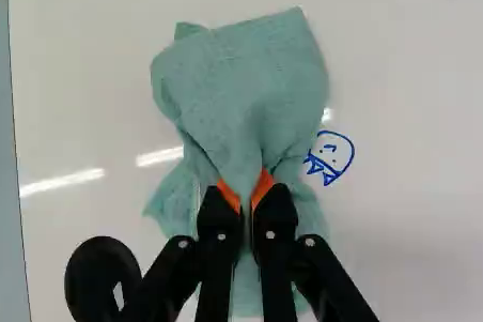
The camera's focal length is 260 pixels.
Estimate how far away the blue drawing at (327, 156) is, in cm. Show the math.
Physical span ≈ 3.1 cm
Edges: (312, 148), (347, 167)
Apparent span = √((347 - 312)² + (167 - 148)²) = 40 px
Distance = focal length × physical span / apparent span = 260 × 3.1 / 40 = 20.1 cm
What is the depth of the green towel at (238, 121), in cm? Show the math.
Physical span ≈ 11.9 cm
Edges: (172, 121), (319, 123)
Apparent span = √((319 - 172)² + (123 - 121)²) = 147 px
Distance = focal length × physical span / apparent span = 260 × 11.9 / 147 = 21.0 cm
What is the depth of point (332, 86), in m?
0.21
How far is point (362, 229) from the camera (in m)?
0.19
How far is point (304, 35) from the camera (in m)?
0.22
